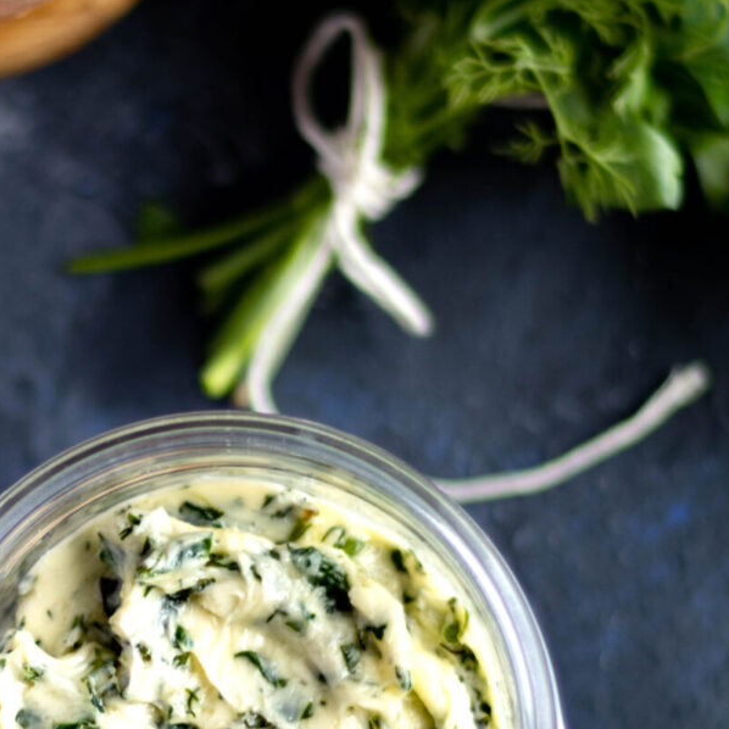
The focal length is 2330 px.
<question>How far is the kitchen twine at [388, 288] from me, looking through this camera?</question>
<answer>36.8 cm</answer>
